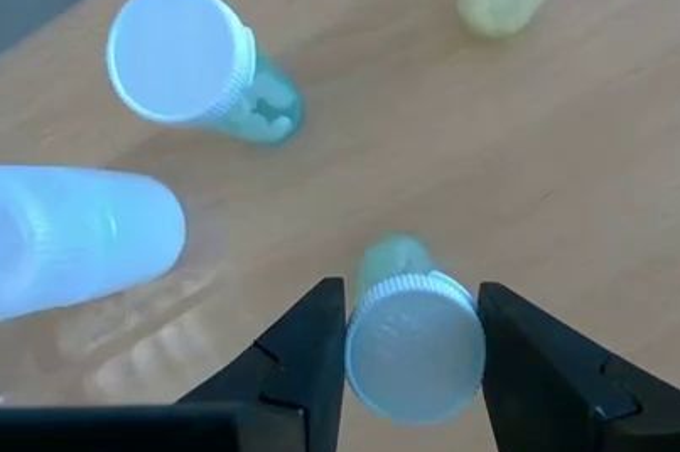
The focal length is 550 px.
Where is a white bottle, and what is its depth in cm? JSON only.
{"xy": [32, 236], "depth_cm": 10.7}
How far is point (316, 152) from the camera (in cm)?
16.1
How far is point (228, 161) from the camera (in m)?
0.163
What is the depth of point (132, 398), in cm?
16.9
